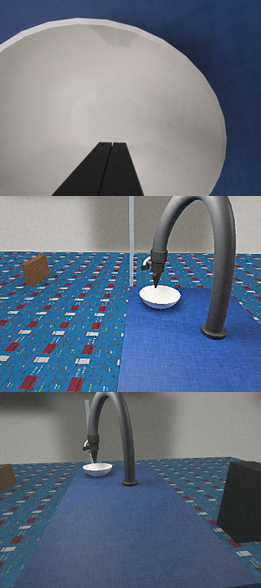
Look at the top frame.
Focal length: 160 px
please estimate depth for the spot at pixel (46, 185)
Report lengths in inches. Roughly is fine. 6 inches
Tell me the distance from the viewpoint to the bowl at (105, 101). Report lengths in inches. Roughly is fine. 6 inches
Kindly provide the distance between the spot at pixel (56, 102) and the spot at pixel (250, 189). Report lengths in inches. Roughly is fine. 10 inches
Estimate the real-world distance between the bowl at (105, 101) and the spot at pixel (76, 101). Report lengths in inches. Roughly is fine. 1 inch
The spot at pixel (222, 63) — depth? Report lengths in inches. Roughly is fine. 6 inches
